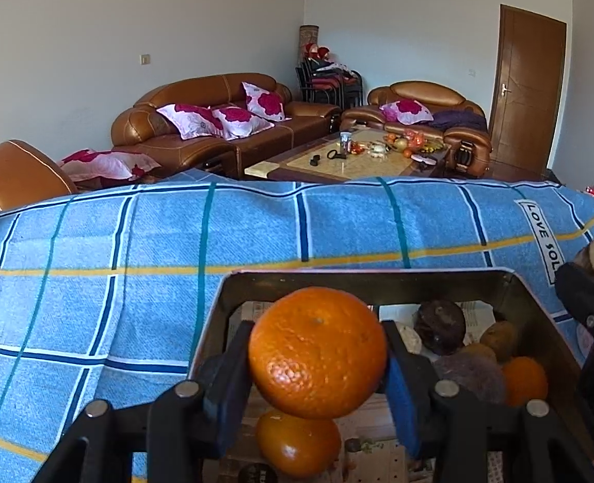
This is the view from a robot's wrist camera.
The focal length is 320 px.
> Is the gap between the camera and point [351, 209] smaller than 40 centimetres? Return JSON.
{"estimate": true}
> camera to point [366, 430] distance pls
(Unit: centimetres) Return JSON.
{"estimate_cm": 14.4}
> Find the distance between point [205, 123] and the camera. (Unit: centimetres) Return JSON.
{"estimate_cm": 201.0}
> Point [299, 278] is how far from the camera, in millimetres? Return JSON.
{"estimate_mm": 196}
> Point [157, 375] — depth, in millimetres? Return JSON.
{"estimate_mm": 174}
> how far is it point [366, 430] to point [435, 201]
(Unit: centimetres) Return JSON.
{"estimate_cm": 20.2}
